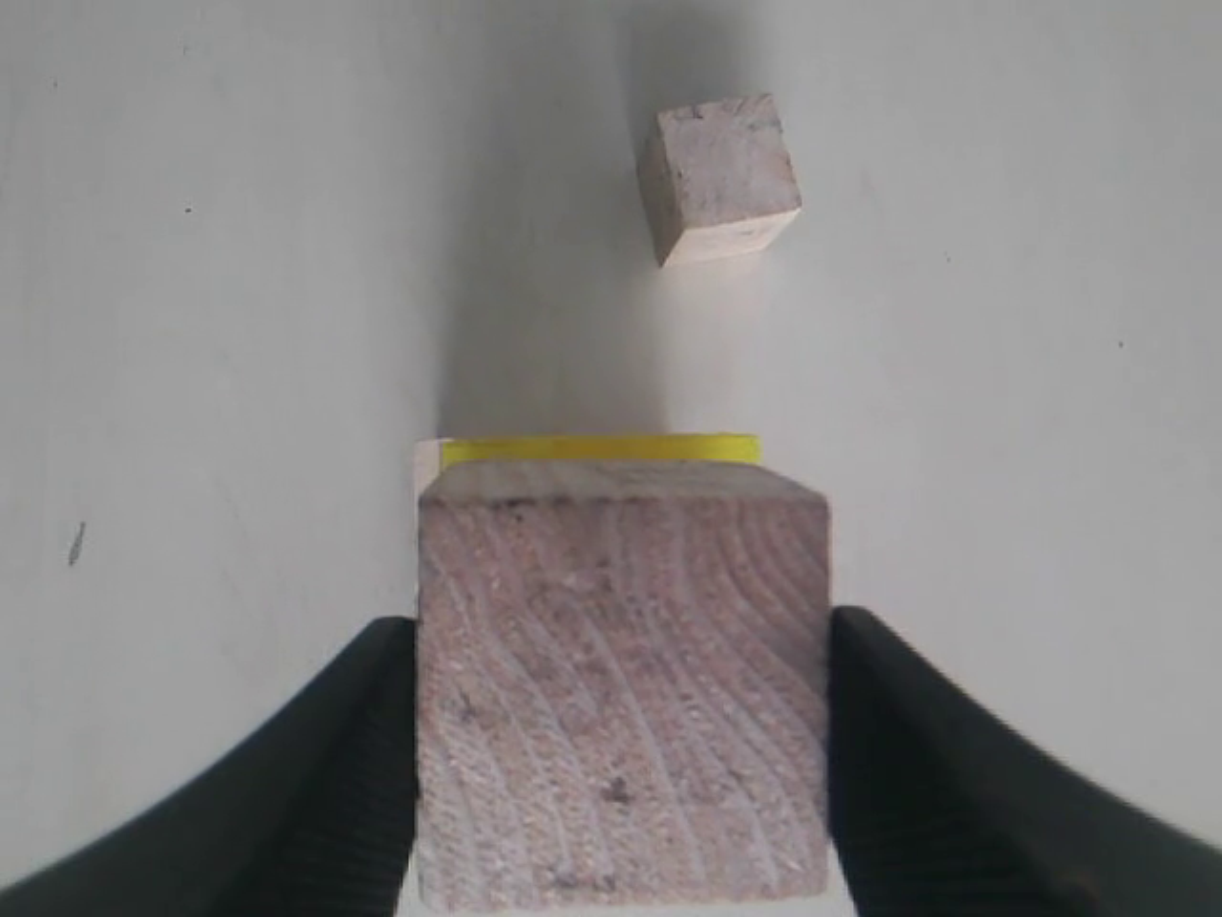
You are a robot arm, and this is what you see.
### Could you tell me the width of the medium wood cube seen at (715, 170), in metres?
0.052 metres

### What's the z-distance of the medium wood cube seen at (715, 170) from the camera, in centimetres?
29.2 centimetres

